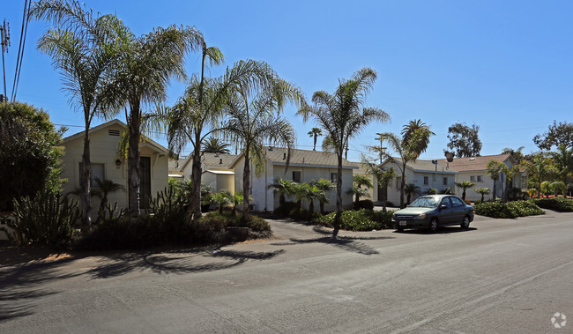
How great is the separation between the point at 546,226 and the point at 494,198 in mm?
11836

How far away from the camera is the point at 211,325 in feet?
14.7

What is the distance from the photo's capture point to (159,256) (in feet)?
30.3

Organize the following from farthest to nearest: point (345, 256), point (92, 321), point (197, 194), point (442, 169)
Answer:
point (442, 169) → point (197, 194) → point (345, 256) → point (92, 321)

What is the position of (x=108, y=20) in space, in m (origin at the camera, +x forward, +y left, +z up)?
(10.88, 4.92, 4.05)

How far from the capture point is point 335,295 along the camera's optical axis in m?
5.80

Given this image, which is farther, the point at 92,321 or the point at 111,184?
the point at 111,184

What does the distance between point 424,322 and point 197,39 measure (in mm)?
10189

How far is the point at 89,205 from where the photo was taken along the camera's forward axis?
10.5m

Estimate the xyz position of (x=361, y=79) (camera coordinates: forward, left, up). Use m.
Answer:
(16.64, -3.19, 3.69)

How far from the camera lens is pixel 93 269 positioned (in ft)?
25.5

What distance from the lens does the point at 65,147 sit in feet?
49.1

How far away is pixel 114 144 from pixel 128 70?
670 cm

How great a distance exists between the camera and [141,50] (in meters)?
10.6

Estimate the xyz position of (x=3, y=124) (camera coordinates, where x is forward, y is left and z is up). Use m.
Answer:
(11.16, 8.05, 1.20)

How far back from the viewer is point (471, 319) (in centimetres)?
473

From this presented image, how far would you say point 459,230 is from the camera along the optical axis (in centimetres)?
1633

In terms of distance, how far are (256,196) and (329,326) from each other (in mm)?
19634

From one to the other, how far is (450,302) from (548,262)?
450 centimetres

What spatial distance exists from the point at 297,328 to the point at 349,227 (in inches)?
472

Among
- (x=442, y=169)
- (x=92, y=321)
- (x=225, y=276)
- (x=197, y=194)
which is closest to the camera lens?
(x=92, y=321)

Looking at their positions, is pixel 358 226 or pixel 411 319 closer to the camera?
pixel 411 319
